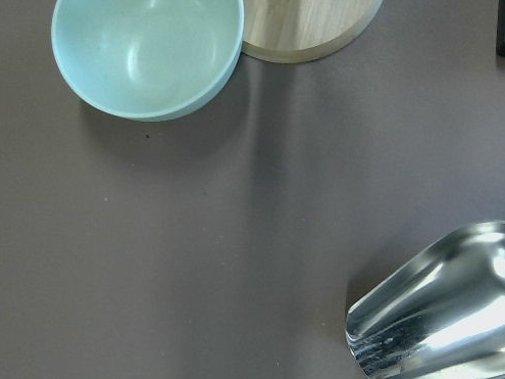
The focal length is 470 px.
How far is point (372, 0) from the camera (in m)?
0.356
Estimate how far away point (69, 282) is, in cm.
36.0
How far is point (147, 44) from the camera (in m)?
0.365
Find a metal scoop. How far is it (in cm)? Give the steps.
Position in the image: (483, 305)
Opposite edges: (461, 228), (504, 376)
Size in the image = sqrt((504 - 461)**2 + (376 - 228)**2) = 154 px
Physical size ~ 9.8 cm
Distance from the camera = focal length * physical size / size in the image = 470 * 9.8 / 154 = 29.9 cm
